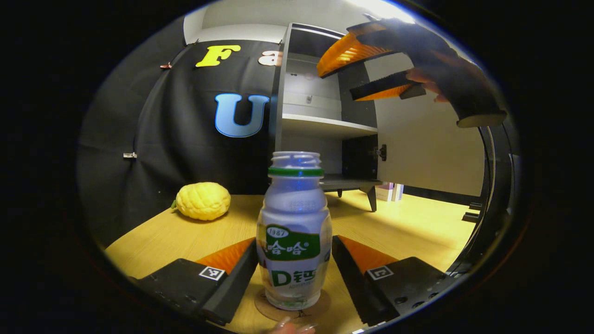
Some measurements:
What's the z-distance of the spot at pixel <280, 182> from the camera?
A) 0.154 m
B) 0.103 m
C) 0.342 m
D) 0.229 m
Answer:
B)
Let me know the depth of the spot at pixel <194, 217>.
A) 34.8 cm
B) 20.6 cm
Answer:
A)
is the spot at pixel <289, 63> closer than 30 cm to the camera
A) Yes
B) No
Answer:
B)
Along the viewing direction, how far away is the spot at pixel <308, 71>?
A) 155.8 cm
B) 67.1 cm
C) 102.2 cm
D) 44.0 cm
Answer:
B)
